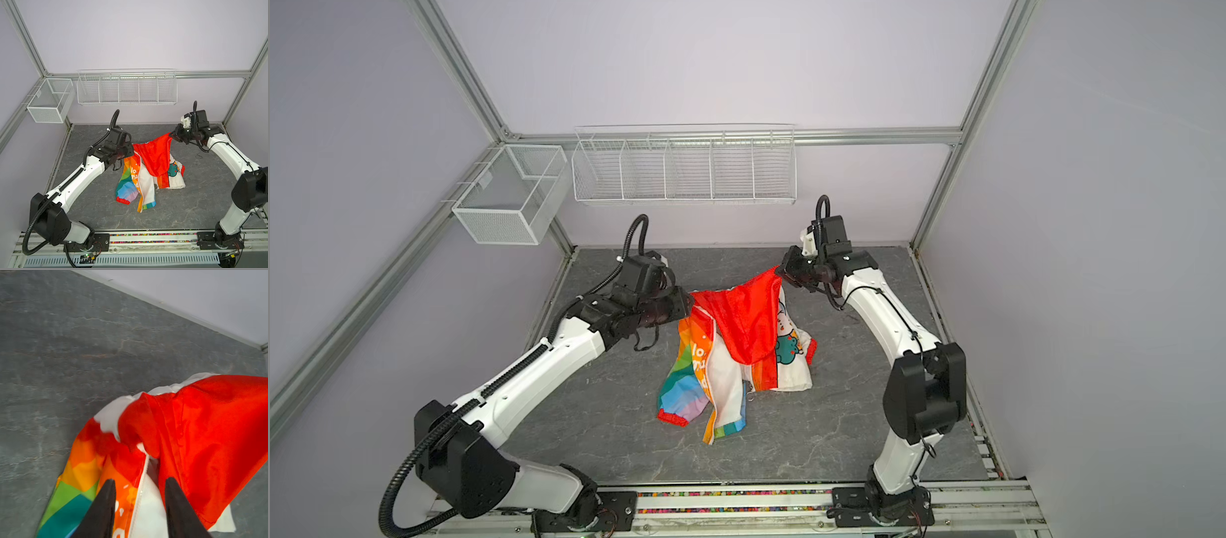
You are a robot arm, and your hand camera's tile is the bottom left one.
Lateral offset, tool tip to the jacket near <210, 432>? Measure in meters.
Estimate: 0.113 meters to the right.
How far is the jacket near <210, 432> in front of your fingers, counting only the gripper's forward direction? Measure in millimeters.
Around 123 millimeters to go.
